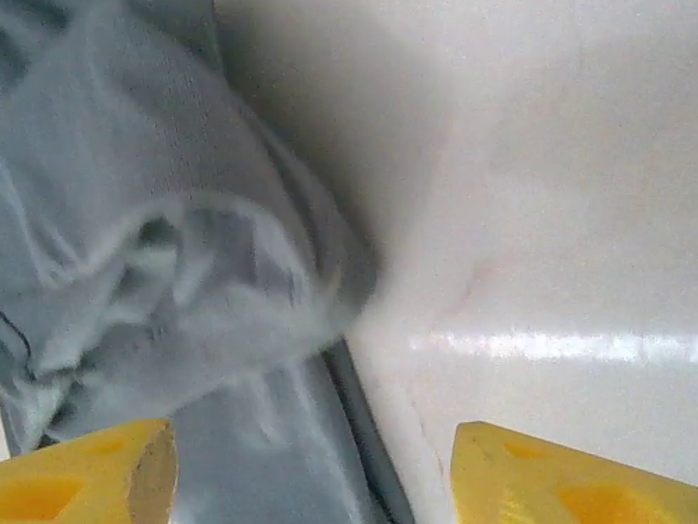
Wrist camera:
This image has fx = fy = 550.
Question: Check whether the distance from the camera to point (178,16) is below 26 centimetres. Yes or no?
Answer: yes

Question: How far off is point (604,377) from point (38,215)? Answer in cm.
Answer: 15.9 centimetres

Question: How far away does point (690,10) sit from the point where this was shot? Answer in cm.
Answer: 9.8 centimetres

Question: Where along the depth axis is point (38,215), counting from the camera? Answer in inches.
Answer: 6.1 inches

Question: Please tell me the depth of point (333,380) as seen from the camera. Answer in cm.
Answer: 18.2 centimetres

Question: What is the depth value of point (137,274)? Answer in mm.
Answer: 182 millimetres

